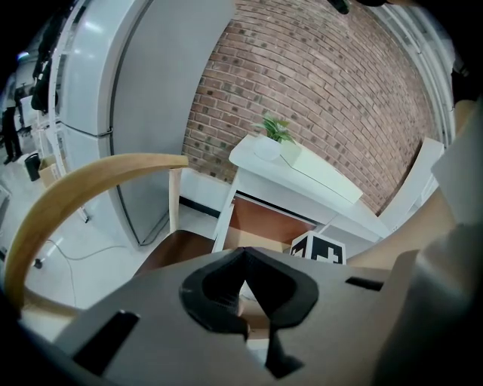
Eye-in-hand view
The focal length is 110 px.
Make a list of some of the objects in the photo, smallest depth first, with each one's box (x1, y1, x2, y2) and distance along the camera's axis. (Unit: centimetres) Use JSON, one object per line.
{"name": "black white marker cube", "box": [291, 231, 346, 265], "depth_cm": 12.6}
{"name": "green potted plant", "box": [253, 114, 294, 161], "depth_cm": 20.6}
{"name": "cardboard box", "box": [281, 141, 362, 204], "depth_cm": 27.6}

